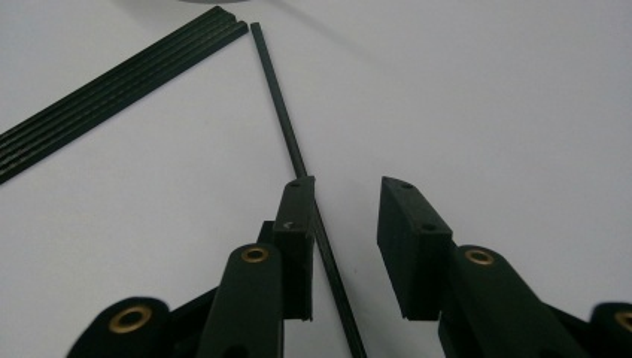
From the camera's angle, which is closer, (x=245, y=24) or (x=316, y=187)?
(x=316, y=187)

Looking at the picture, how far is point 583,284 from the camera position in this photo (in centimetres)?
13.0

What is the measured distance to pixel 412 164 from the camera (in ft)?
0.52

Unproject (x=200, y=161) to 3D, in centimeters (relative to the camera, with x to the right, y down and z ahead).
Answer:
(-5.7, -0.8, 16.1)

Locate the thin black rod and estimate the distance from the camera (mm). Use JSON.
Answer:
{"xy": [288, 124], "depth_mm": 172}

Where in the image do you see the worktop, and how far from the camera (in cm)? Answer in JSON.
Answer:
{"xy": [483, 96], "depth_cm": 18.1}

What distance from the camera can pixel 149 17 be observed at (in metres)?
0.22

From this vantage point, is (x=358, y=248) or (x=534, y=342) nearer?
(x=534, y=342)

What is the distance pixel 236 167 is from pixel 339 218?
0.184 ft

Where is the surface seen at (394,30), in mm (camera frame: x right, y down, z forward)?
(51, -97, 211)

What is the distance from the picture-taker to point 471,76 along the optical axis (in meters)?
0.19

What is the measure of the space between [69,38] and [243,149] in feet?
0.51

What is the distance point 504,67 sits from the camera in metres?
0.19

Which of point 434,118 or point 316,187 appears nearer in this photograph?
point 316,187

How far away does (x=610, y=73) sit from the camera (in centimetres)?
18.9

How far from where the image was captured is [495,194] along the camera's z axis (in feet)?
0.49

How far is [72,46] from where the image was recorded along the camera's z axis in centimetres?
20.7

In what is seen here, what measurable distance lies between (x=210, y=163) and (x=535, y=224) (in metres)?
0.15
